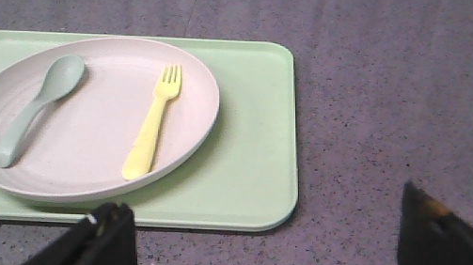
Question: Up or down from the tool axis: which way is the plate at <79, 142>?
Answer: In gripper coordinates, pointing straight at the plate at <79, 142> requires the gripper to move down.

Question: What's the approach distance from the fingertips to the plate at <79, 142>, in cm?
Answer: The axial distance from the jaws to the plate at <79, 142> is 28.4 cm.

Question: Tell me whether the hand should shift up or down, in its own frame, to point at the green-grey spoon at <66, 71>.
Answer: In the gripper's own frame, pointing straight at the green-grey spoon at <66, 71> requires the gripper to move down.

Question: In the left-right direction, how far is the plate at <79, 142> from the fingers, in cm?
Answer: The TCP must translate sideways to align with the plate at <79, 142>, by 16.4 cm to the left.

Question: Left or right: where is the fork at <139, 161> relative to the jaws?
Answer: To center on the fork at <139, 161>, the arm must translate left.

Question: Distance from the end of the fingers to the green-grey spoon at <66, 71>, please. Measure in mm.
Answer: The gap between the jaw tips and the green-grey spoon at <66, 71> is about 439 mm.

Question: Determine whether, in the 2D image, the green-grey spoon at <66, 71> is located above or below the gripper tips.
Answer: The green-grey spoon at <66, 71> appears above the gripper tips in the 2D image.

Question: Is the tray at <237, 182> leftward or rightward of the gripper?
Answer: To reach the tray at <237, 182>, the hand has to go left.

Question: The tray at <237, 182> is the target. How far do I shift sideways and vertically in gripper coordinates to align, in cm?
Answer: The sideways and vertical offset from the gripper's axis to the tray at <237, 182> is 1.9 cm to the left and 12.6 cm down.

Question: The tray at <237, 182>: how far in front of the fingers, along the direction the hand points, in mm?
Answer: The along-axis distance from the fingertips to the tray at <237, 182> works out to 242 mm.

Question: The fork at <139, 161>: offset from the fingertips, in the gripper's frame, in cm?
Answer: The TCP reaches the fork at <139, 161> after a tool-frame translation of 10.2 cm to the left, 11.1 cm down and 25.3 cm forward.

